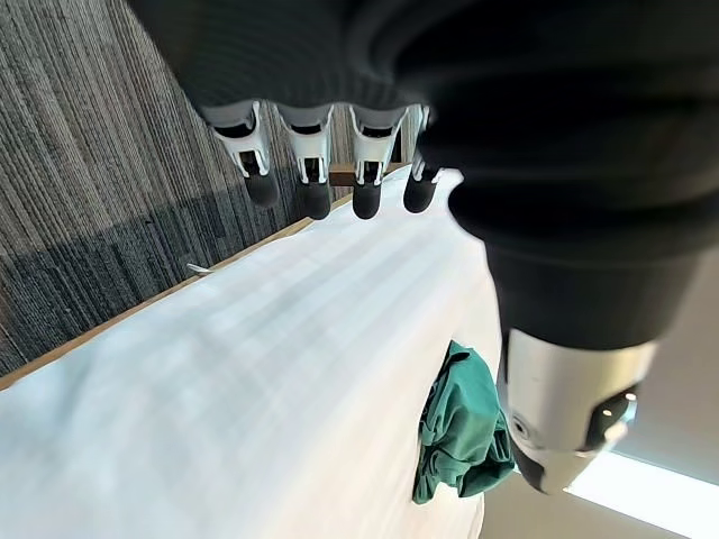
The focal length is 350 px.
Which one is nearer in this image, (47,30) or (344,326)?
(344,326)

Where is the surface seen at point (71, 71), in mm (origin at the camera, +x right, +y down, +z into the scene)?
(-442, -326, 521)

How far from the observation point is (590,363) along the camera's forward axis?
71 mm

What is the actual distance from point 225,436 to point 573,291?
0.240m

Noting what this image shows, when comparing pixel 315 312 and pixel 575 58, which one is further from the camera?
pixel 315 312

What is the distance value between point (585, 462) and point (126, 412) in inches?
10.12

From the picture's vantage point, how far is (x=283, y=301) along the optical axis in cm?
34.5

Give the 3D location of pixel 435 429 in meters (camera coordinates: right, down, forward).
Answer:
(0.096, 0.197, 0.495)

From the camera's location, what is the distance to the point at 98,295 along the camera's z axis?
0.626 metres

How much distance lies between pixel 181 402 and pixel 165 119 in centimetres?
60.8

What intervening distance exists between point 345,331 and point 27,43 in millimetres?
604

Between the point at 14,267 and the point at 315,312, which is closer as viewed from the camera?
the point at 315,312

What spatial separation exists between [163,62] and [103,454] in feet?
2.196

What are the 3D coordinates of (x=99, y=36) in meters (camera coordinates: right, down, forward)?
(-0.412, -0.390, 0.537)

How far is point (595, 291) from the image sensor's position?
0.197 ft

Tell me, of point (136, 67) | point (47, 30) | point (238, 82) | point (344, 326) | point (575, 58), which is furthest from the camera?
point (136, 67)

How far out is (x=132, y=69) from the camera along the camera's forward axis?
0.583 m

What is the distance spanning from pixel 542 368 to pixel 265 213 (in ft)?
2.923

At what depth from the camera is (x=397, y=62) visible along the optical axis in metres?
0.054

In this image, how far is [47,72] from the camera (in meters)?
0.500

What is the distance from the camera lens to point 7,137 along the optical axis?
1.585ft

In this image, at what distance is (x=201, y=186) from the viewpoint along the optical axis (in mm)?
736

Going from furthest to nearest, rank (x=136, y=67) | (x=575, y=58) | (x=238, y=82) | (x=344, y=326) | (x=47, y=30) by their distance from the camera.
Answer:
(x=136, y=67) → (x=47, y=30) → (x=344, y=326) → (x=238, y=82) → (x=575, y=58)
